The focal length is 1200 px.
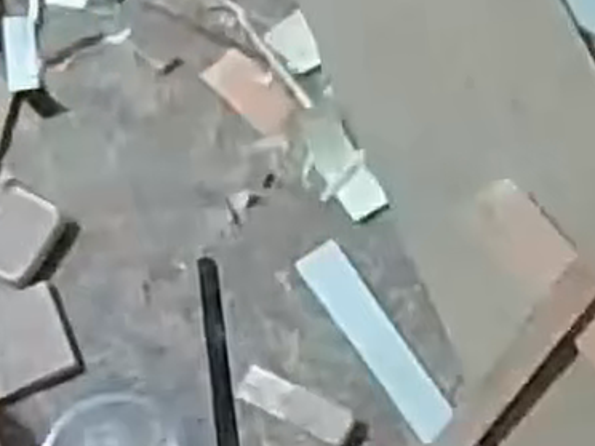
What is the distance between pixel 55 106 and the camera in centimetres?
77.6

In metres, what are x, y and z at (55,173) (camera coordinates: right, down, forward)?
(-0.152, -0.031, 0.757)

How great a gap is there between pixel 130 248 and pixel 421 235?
178 mm

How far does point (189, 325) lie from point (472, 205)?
0.606 ft

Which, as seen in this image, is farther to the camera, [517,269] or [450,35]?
[450,35]

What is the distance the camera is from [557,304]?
0.681m

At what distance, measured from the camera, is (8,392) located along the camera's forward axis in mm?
702

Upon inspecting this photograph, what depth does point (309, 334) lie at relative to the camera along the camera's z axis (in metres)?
0.707

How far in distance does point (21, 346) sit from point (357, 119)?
0.248m

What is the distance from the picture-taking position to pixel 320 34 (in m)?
0.782

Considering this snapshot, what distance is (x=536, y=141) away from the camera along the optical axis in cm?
73.3

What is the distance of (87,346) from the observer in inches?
27.99

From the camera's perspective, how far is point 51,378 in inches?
27.67

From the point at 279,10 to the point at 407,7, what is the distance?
8.5 centimetres

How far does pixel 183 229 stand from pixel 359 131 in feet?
0.414

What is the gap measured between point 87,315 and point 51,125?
5.22 inches

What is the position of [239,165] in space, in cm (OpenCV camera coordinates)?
(-3.7, -3.6, 75.7)

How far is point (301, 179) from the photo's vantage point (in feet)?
2.458

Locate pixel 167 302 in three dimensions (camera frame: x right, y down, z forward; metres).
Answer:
(-0.078, 0.048, 0.723)
